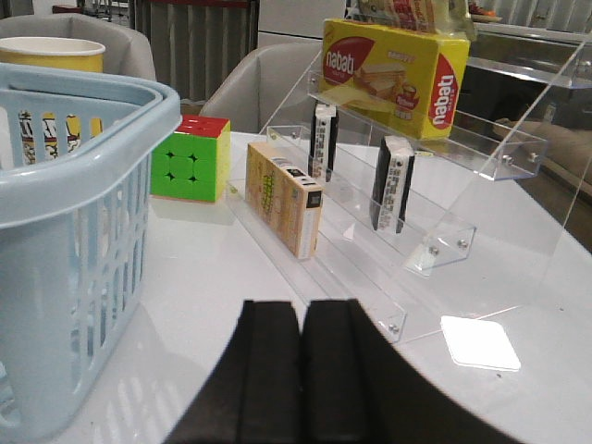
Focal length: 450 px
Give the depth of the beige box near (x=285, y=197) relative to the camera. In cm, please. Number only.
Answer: 49.0
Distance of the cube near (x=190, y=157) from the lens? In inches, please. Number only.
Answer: 22.5
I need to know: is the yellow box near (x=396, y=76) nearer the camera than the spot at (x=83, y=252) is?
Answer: no
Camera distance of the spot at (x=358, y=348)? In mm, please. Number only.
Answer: 92
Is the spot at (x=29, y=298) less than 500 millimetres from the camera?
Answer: yes
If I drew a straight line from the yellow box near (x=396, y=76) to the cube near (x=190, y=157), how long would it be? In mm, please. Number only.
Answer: 271
